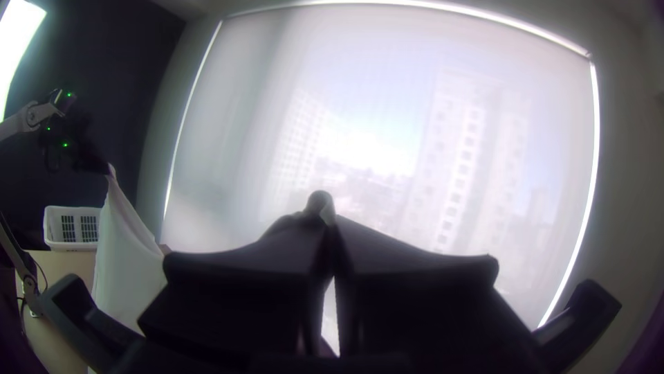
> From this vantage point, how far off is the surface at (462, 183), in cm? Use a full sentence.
The range from the camera to the surface at (462, 183) is 63.4 centimetres.
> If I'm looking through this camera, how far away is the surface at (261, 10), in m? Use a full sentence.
From where the picture was taken, the surface at (261, 10) is about 1.050 metres away.
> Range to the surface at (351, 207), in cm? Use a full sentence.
The z-distance from the camera to the surface at (351, 207) is 75.5 centimetres.
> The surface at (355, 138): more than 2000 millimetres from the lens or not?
no
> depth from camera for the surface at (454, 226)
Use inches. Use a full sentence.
Looking through the camera, the surface at (454, 226) is about 24.7 inches away.
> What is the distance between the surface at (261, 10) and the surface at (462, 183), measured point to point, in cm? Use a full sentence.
The segment joining the surface at (261, 10) and the surface at (462, 183) has a length of 122.9 centimetres.
